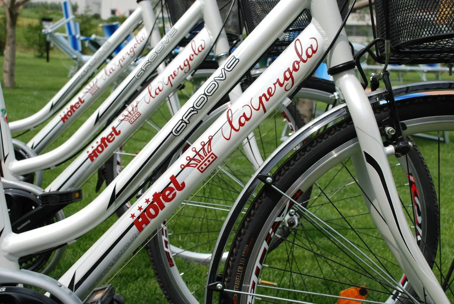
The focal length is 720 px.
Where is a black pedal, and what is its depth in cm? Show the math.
Pixel: (61, 197)
Endpoints: (39, 199), (81, 194)
Span in pixels = √((81 − 39)² + (199 − 194)²) = 42 px
Real span ≈ 9.1 cm
Depth = focal length × real span ÷ span in pixels = 720 × 9.1 ÷ 42 = 156.0 cm
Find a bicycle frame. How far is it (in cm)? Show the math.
Pixel: (80, 75)
Endpoints: (12, 131), (141, 14)
Span in pixels = √((141 − 12)² + (131 − 14)²) = 174 px
Real span ≈ 50.6 cm
Depth = focal length × real span ÷ span in pixels = 720 × 50.6 ÷ 174 = 209.4 cm
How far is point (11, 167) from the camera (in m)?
1.669
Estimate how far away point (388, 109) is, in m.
1.248
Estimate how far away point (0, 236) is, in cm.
133.6
